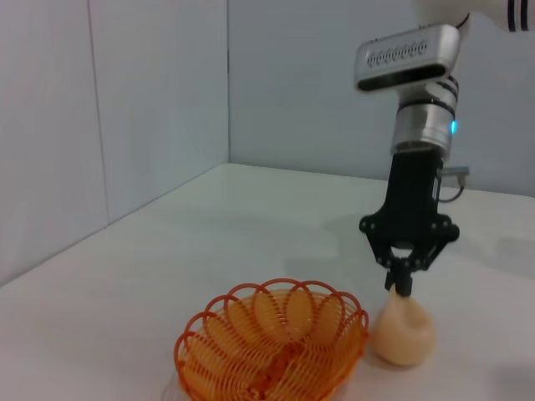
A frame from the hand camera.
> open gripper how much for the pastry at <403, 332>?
53 millimetres
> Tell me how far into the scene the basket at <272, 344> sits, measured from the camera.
431 millimetres
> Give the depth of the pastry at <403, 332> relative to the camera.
423 millimetres
